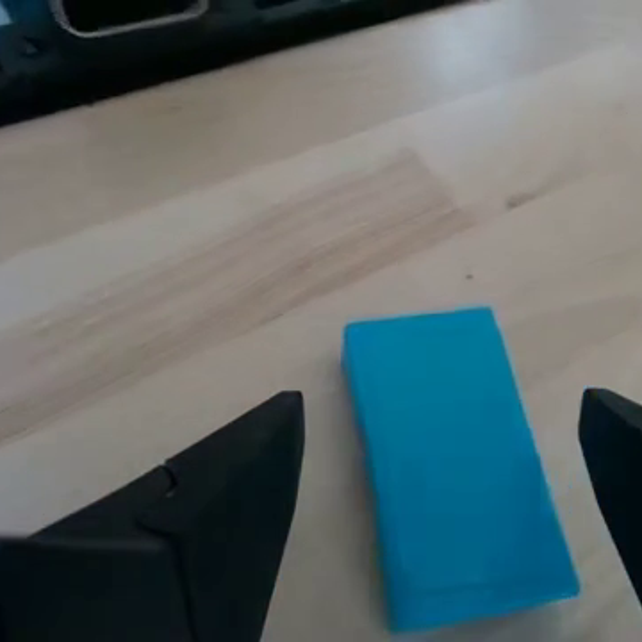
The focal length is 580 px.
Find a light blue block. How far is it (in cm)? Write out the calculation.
Position in the image: (471, 537)
Opposite edges: (371, 479), (535, 450)
Size in the image = √((535 - 371)² + (479 - 450)²) = 167 px
Real size ≈ 3.4 cm
Distance = focal length · real size / size in the image = 580 · 3.4 / 167 = 11.8 cm
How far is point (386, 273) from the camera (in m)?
0.157
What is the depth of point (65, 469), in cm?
11.9
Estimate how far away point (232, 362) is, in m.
0.137
